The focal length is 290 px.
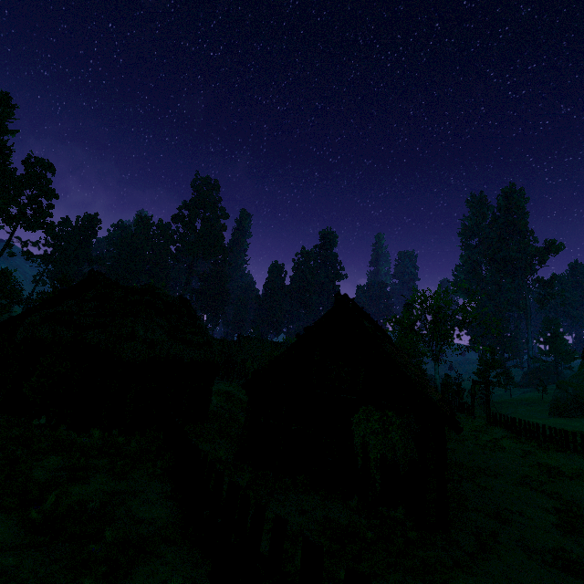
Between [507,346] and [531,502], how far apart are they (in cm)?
8011

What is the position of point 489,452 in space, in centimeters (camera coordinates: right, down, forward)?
(1386, 1123, 2048)

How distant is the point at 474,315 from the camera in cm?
3584

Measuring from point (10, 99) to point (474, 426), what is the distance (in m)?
76.6

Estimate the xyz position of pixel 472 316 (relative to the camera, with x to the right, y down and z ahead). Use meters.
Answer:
(22.26, 2.99, 36.06)

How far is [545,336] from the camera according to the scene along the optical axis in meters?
71.4

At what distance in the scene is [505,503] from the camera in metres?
12.8

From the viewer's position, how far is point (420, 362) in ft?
194

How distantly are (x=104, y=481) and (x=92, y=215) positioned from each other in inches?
3407

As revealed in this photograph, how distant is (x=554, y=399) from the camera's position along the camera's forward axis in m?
41.6

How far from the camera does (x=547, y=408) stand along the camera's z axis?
154 feet

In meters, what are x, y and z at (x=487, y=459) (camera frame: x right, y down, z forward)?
(13.11, 11.22, 19.56)

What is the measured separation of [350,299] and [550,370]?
89.9 meters

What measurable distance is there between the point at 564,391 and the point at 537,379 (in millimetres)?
43705

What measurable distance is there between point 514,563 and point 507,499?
253 inches

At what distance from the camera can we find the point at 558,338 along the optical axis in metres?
67.6

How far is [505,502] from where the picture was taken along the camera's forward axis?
12953 millimetres

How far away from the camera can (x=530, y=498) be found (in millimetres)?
13906
